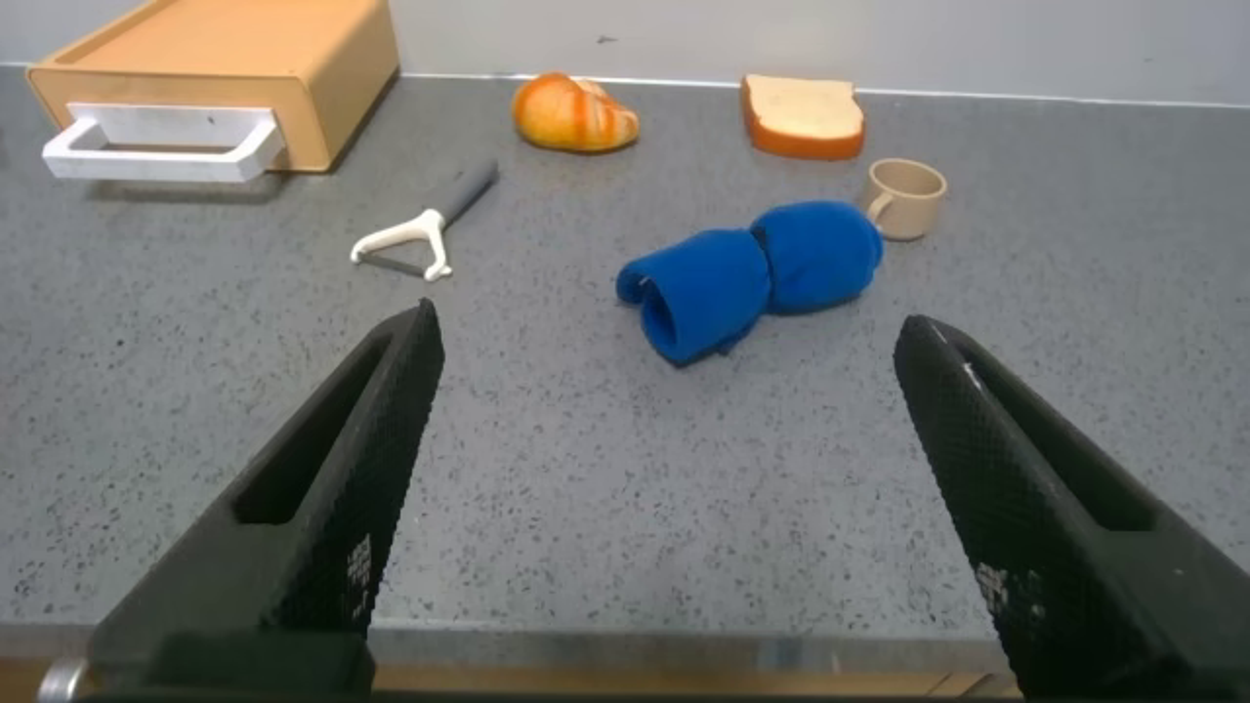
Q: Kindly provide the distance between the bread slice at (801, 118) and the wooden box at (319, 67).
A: approximately 394mm
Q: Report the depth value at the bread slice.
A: approximately 555mm
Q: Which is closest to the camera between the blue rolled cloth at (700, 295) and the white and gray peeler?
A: the blue rolled cloth
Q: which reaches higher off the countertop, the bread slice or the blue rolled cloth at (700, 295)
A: the blue rolled cloth
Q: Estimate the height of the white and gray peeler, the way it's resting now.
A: approximately 17mm
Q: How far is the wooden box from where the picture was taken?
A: approximately 469mm
